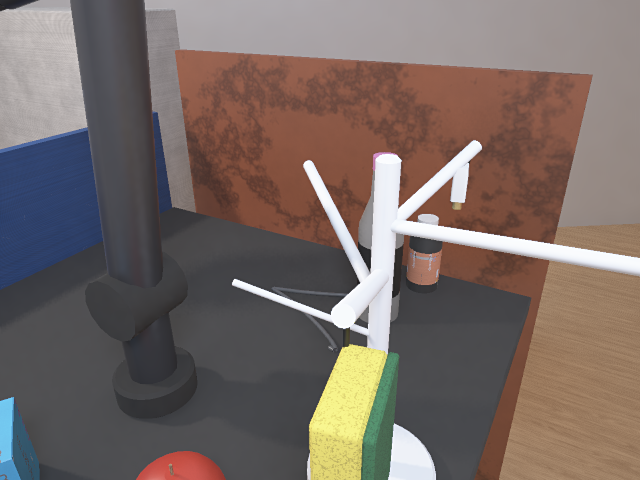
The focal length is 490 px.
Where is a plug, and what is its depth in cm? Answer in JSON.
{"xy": [459, 187], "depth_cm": 37.6}
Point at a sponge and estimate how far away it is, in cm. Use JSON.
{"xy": [355, 417], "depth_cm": 22.2}
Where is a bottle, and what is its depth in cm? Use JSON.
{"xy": [424, 260], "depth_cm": 72.4}
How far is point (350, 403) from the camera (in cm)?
23.0
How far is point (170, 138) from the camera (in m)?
1.446
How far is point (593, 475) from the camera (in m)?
1.527
